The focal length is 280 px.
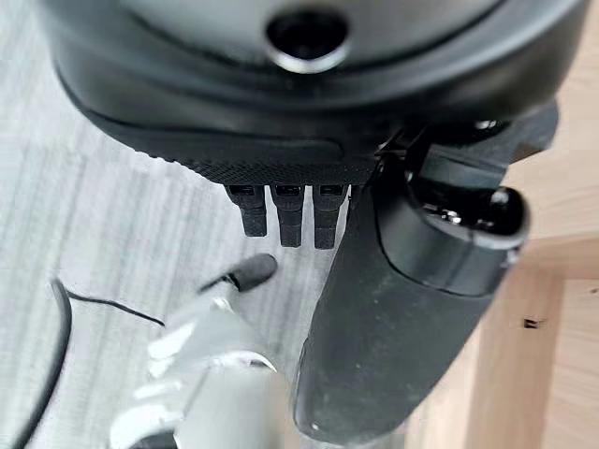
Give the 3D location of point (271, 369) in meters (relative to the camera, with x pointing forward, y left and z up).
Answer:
(0.236, 0.036, -0.111)

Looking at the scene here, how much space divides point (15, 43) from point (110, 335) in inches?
25.86

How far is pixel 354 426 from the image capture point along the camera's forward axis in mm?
82

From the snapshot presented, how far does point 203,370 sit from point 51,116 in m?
0.690

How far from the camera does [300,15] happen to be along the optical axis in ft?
0.142

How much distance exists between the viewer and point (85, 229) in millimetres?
592

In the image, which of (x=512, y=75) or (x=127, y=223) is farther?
(x=127, y=223)

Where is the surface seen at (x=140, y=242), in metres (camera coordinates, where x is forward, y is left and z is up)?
(0.611, 0.375, -0.014)

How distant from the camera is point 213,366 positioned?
23.4cm

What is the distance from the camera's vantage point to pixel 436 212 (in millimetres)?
62

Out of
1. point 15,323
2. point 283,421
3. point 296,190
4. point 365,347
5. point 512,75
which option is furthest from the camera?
point 15,323

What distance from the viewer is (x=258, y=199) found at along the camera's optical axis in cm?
13.9

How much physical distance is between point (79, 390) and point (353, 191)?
0.749 m

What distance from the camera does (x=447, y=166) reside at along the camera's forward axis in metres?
0.062

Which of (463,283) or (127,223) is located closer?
(463,283)

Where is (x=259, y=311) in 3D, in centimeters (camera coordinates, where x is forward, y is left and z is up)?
(65.7, 12.7, -17.4)

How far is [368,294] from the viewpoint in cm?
6.5

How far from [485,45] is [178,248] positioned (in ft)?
2.197

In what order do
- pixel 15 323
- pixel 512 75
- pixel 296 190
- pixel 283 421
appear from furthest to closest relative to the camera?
pixel 15 323
pixel 283 421
pixel 296 190
pixel 512 75

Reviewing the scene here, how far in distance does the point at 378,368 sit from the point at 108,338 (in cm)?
70.4

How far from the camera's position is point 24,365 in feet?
1.800

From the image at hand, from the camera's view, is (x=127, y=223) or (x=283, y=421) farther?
(x=127, y=223)

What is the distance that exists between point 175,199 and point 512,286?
79.3 centimetres
